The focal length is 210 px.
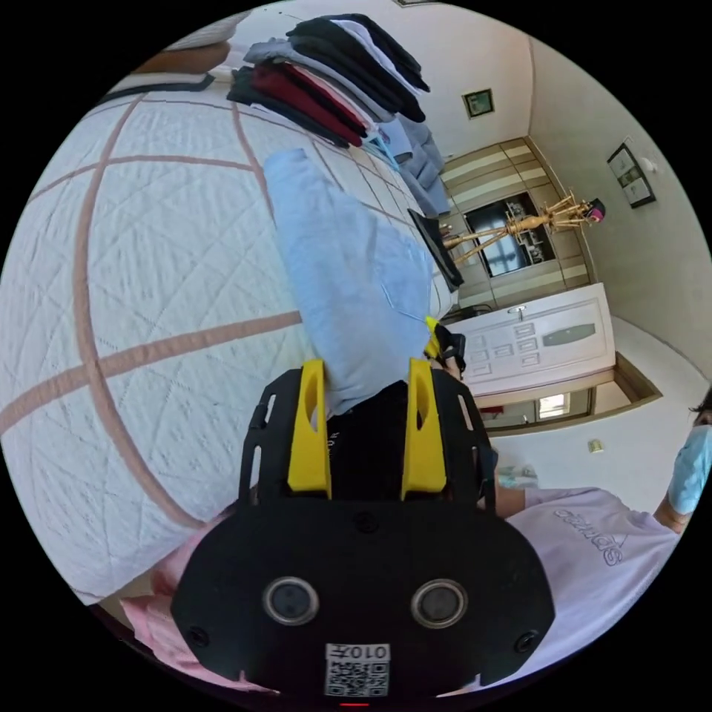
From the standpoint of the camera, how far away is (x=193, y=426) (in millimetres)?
118

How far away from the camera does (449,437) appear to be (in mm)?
76

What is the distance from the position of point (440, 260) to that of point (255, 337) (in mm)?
1035

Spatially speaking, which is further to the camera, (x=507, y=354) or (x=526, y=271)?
(x=526, y=271)

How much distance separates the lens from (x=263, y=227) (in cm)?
18.4

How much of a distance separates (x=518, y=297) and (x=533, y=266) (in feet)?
2.507

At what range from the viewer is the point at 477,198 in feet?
10.178

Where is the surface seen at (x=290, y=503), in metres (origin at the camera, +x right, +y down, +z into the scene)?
(-0.019, 0.040, 0.050)

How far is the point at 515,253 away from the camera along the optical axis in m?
3.170

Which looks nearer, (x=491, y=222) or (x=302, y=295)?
(x=302, y=295)

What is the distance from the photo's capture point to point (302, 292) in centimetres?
20.6

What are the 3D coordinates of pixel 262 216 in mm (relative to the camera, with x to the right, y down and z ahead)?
(-105, -161, 183)

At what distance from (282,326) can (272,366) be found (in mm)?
41

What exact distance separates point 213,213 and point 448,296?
1.013m

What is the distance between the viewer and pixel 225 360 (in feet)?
0.478

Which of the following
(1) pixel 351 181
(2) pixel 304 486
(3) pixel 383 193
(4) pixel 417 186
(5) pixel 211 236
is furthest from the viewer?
(4) pixel 417 186

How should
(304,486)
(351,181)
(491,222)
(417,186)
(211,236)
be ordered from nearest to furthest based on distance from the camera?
(304,486)
(211,236)
(351,181)
(417,186)
(491,222)

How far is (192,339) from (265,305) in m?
0.078

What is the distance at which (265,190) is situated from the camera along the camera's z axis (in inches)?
7.21

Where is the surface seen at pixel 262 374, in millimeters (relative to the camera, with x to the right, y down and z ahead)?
(-84, 10, 172)

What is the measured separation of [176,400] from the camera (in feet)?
0.364

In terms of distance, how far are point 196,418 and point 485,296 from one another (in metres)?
4.963

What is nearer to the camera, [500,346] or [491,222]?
[500,346]
